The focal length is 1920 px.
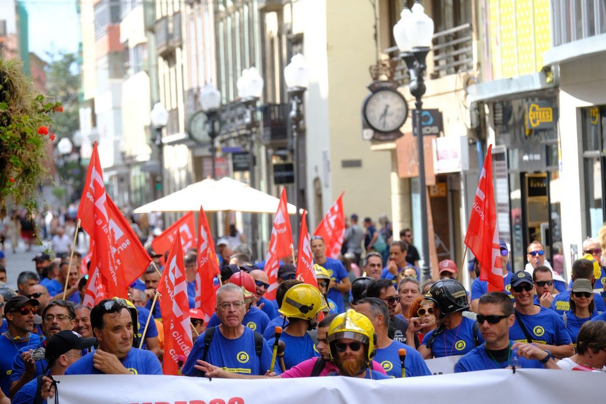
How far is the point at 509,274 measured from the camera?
64.8 ft

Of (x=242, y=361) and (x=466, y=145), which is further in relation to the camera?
(x=466, y=145)

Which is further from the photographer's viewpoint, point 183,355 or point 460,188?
point 460,188

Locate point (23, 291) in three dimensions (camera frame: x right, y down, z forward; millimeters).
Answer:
(-3006, 961, 20631)

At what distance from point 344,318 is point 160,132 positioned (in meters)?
46.5

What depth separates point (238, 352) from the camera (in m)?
13.3

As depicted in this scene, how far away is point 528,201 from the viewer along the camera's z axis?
3363 cm

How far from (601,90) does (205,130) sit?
129ft

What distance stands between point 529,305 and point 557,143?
1709 centimetres

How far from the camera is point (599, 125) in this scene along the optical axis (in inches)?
1124

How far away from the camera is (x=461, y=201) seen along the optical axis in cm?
3723

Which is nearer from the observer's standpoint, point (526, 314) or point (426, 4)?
point (526, 314)

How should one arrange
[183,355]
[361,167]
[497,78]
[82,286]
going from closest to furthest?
[183,355] < [82,286] < [497,78] < [361,167]

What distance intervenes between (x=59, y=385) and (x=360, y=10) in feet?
135

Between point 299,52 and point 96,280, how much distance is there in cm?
3898

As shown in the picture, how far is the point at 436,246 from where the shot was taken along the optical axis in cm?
4203

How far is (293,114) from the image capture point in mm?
35800

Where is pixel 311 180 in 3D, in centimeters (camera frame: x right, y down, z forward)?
(23, -61, 5505)

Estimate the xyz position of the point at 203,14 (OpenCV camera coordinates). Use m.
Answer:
(-4.09, -7.72, 78.92)

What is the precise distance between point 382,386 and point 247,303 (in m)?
6.20

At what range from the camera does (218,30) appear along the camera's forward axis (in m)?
74.9

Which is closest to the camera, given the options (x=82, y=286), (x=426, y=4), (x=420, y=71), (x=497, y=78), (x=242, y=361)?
(x=242, y=361)

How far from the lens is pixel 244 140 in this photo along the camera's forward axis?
5807 cm
